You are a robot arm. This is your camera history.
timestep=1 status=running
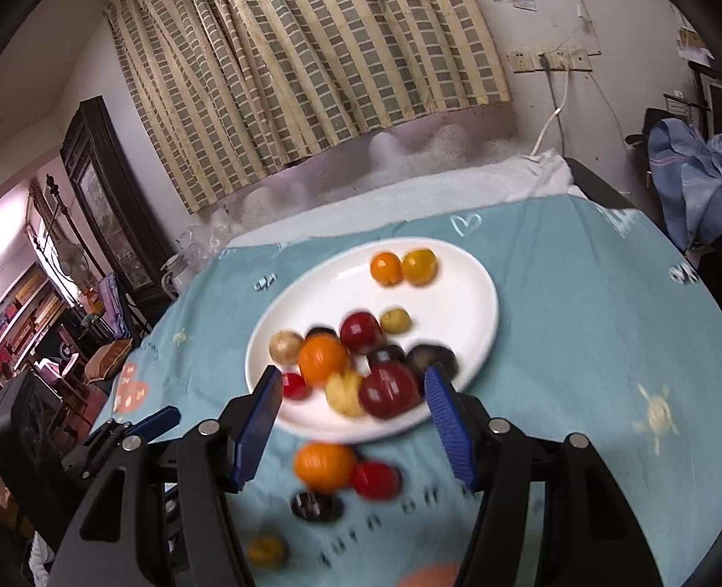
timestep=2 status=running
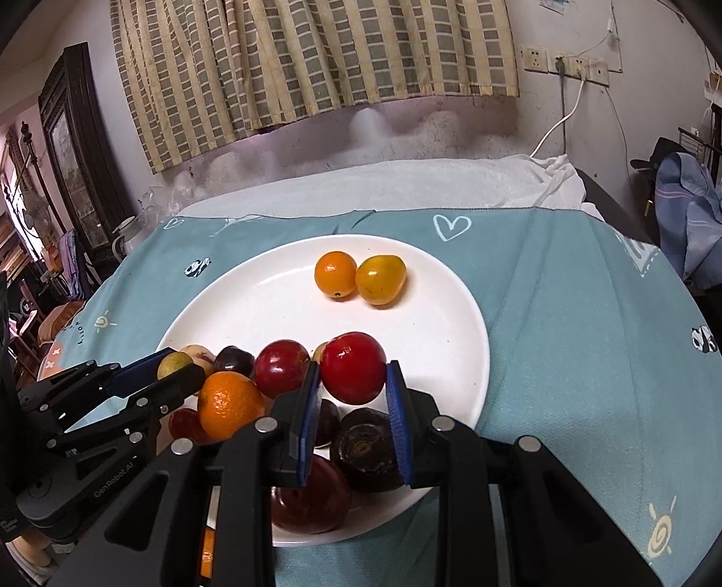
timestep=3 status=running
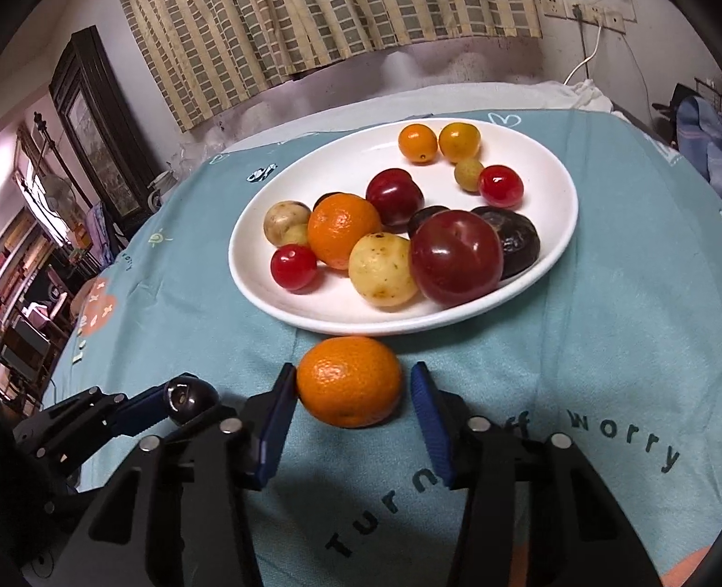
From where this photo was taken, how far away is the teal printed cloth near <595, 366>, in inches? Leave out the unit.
3.9
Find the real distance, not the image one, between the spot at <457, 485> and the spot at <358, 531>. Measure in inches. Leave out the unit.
2.3
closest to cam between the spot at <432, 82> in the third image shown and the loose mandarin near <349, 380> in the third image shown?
loose mandarin near <349, 380> in the third image shown
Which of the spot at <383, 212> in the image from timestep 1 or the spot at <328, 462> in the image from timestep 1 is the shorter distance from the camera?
spot at <328, 462> in the image from timestep 1
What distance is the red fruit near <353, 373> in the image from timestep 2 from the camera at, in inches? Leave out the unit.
4.4
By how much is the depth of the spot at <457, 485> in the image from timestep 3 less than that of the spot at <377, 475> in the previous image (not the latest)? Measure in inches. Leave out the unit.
2.1
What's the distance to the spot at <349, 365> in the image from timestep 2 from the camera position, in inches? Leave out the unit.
4.4
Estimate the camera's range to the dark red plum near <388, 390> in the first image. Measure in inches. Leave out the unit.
6.9
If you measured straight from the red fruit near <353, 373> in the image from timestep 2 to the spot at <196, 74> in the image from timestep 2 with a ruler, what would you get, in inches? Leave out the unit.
46.4
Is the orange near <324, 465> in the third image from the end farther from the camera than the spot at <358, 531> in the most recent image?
yes
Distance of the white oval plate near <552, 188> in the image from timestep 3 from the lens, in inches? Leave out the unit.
6.1
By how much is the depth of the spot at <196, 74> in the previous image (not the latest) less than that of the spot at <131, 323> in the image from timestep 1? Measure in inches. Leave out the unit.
33.3
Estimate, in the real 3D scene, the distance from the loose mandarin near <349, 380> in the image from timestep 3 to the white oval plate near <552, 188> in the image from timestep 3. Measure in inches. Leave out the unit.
7.0
